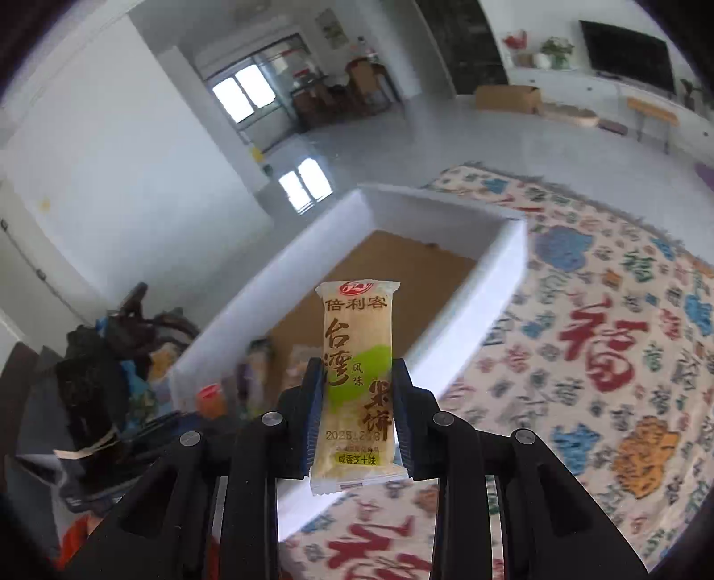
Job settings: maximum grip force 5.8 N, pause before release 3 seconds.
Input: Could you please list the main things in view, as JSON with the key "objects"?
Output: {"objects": ["snack packet", "black gripper", "white open-topped box", "patterned cloth", "television", "white cabinet", "cardboard box", "small wooden bench", "chair", "window", "plant"]}
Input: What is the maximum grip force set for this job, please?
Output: The maximum grip force is set to 5.8 N.
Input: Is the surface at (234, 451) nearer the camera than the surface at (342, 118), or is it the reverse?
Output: the surface at (234, 451)
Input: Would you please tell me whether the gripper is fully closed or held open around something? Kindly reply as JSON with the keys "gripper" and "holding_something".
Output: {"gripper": "partly open", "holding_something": true}
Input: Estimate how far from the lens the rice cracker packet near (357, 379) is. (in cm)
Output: 11.1 cm
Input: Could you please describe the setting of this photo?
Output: It is an indoor living space with a shiny pale floor and a cream cloth covered in colourful Chinese characters.
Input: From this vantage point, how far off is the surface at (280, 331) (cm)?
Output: 46.5 cm
